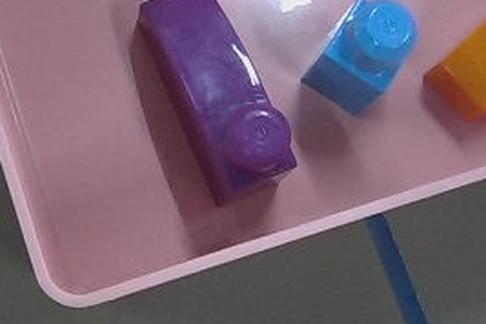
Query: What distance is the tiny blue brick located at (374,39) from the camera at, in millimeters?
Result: Roughly 340 mm.
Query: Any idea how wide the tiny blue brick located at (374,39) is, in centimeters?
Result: Roughly 3.2 cm.
